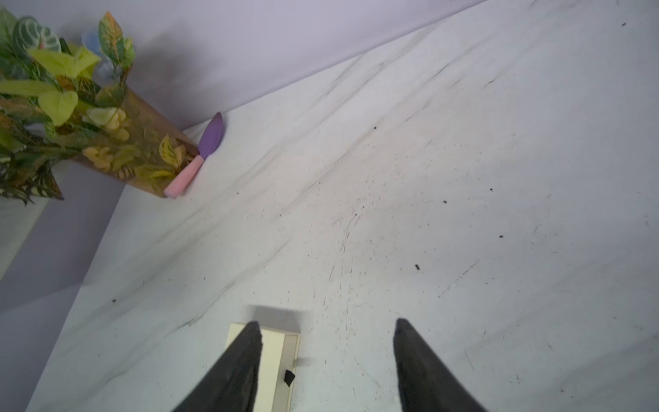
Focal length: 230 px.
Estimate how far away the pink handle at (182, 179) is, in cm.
46.9
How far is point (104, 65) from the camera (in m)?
0.389
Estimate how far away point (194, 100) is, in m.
0.587
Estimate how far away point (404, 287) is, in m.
0.256
